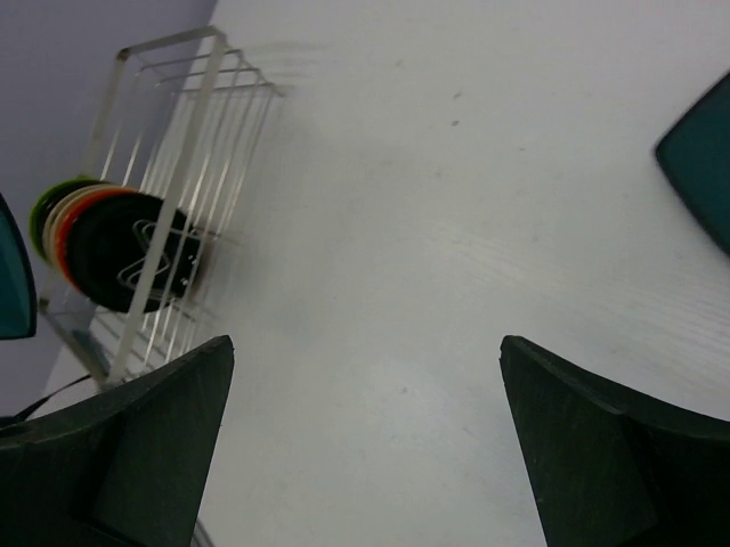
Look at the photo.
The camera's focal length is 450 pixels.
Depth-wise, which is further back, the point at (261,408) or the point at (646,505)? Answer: point at (261,408)
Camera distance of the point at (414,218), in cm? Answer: 39.3
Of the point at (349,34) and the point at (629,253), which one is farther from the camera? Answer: point at (349,34)
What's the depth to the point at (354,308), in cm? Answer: 41.5
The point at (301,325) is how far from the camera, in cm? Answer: 45.3
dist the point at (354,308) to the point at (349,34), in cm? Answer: 31.2
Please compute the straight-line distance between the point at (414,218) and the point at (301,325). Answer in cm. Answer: 15.9
